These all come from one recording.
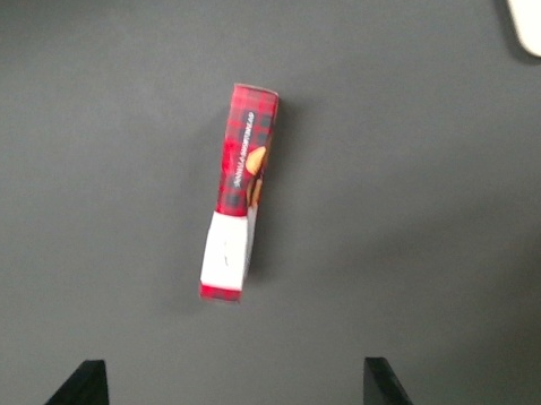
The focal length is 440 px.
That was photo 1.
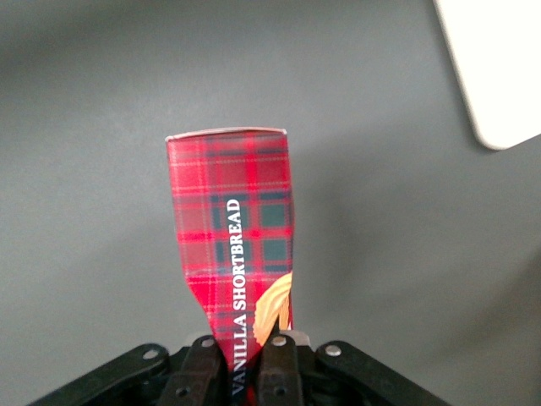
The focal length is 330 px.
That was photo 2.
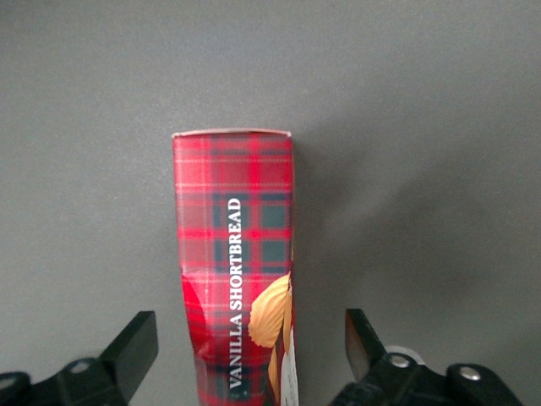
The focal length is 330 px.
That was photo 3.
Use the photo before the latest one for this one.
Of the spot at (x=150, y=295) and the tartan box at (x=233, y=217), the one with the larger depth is the spot at (x=150, y=295).
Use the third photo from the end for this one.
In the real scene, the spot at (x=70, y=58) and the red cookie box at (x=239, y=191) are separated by 26 cm, point to point.
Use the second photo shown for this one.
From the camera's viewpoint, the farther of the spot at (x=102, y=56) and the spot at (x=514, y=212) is the spot at (x=514, y=212).
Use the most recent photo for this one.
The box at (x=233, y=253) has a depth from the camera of 11 cm.
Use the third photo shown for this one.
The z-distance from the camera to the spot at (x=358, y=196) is 21 cm.
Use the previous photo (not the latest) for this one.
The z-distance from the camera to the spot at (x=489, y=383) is 48 cm.
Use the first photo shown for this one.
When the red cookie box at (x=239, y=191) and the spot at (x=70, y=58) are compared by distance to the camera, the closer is the red cookie box at (x=239, y=191).
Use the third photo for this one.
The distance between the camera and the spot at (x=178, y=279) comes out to 22 cm.
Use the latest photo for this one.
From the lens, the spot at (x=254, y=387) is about 12 cm away.
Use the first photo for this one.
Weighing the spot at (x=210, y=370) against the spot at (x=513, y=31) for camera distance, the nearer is the spot at (x=513, y=31).
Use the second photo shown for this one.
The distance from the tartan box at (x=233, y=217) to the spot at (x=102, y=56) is 35 cm.
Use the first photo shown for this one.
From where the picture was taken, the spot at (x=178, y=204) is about 51 cm away.
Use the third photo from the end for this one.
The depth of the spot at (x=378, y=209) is 51 cm.
